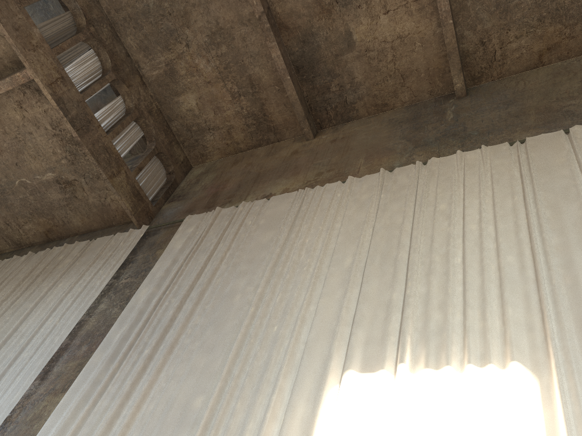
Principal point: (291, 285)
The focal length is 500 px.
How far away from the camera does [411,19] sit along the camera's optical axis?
30.3ft

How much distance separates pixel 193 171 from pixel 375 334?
837 cm

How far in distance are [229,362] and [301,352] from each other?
899mm

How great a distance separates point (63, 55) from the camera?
387 inches

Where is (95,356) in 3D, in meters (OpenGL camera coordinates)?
(-2.89, -1.06, -7.38)

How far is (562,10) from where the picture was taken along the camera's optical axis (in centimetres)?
858

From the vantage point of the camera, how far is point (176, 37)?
10.5m

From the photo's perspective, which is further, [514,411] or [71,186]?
[71,186]

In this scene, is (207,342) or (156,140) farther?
(156,140)

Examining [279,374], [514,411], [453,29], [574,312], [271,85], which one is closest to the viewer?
[514,411]

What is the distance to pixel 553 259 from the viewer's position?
5308mm

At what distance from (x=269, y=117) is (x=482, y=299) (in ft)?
24.9

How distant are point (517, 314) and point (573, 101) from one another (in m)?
4.89

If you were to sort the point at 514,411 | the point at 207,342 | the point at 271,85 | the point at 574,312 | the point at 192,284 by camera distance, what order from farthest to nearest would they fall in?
the point at 271,85 > the point at 192,284 > the point at 207,342 > the point at 574,312 > the point at 514,411

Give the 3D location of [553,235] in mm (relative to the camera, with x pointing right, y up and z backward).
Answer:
(2938, 556, -5595)

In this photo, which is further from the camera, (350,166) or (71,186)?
(71,186)

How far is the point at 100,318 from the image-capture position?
8574mm

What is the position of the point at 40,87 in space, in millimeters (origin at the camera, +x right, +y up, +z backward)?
(-4478, 3543, -8914)

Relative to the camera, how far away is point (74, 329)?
8625 millimetres

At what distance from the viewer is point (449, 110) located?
30.8 ft

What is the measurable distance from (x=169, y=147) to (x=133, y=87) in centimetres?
151

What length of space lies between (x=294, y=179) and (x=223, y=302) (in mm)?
3650

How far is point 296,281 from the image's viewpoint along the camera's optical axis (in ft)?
22.4
